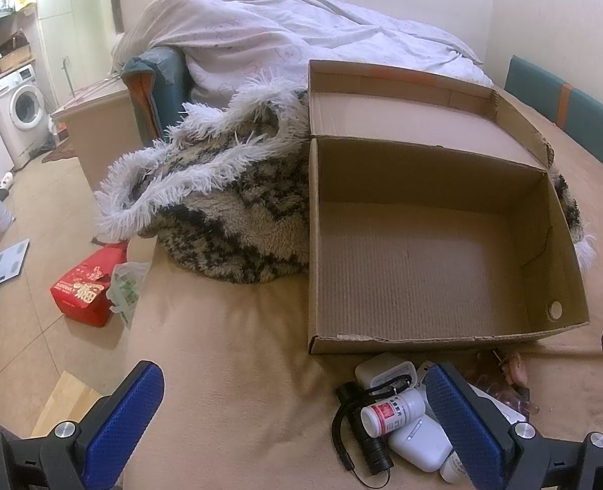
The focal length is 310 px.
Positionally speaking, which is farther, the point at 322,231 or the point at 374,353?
the point at 322,231

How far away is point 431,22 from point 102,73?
271.4cm

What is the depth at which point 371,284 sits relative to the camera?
321 mm

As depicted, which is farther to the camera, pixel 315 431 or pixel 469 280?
pixel 469 280

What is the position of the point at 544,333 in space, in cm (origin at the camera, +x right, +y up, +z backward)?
(23.0, -7.8, -22.0)

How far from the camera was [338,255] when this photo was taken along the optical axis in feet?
1.103

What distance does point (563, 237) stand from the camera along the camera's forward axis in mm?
252

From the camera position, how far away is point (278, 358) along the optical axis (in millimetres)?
274

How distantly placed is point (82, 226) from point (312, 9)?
4.651 feet

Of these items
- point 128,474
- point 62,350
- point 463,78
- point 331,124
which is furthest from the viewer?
point 463,78

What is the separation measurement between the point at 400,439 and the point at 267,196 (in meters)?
0.266

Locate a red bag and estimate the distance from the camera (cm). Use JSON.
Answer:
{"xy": [89, 289], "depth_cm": 76.9}

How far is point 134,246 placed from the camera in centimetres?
88.7

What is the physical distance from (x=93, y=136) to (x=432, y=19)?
175.7 cm

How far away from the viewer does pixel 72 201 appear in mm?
1284

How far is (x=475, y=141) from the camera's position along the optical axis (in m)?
0.300

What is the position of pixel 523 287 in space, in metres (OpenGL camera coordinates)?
(0.282, -0.048, -0.319)

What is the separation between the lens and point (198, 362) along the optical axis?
26.8 centimetres

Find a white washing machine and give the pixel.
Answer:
[23, 104]

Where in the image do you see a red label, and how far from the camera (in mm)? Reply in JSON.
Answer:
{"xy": [388, 411], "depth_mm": 203}
